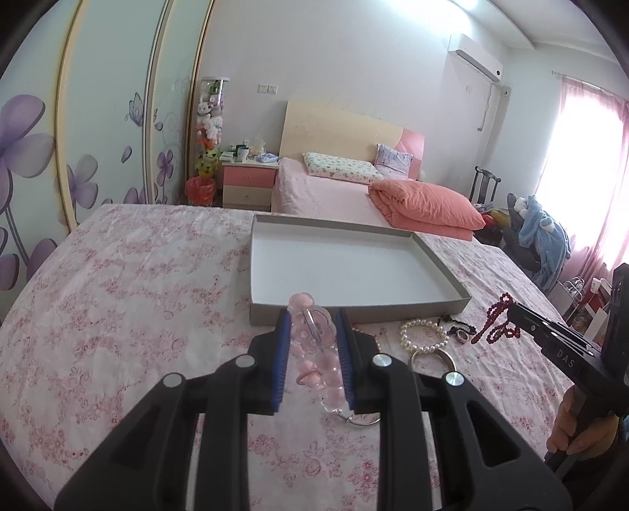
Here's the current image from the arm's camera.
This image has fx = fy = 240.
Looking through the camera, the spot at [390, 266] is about 40.7 cm away.
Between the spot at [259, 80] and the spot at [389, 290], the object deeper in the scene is the spot at [259, 80].
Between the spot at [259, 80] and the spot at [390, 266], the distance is 212.7 cm.
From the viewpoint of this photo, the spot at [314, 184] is 166.4 cm away.
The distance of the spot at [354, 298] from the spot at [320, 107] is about 211.0 cm.
